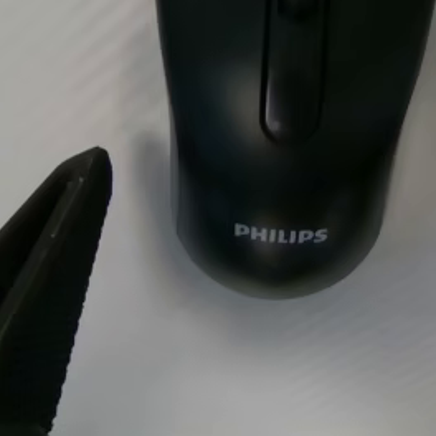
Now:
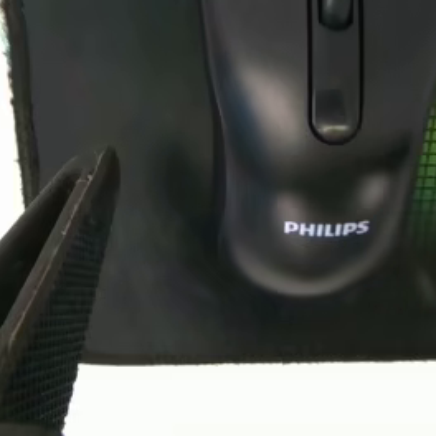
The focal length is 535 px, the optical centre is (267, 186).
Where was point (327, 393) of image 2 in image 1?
out of view
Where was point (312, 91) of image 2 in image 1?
moved
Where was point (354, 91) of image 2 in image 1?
moved
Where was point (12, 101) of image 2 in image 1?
out of view
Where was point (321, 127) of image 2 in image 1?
moved
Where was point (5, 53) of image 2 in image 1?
out of view
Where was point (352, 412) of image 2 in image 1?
out of view
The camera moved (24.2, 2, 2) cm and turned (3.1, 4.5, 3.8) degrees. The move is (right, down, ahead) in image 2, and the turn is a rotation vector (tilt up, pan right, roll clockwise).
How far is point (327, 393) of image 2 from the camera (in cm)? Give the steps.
Same point in image 1: out of view, so can't triangulate
Estimated depth ≈ 18.9 cm
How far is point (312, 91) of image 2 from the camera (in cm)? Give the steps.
Same point in image 1: it moved, so can't triangulate
Estimated depth ≈ 10.9 cm
